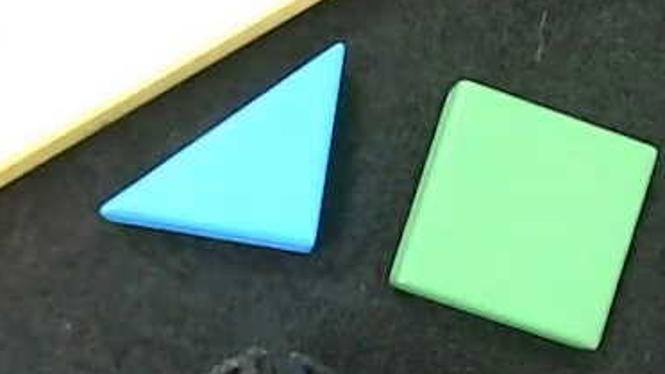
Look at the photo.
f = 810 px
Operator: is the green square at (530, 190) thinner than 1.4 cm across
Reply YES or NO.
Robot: NO.
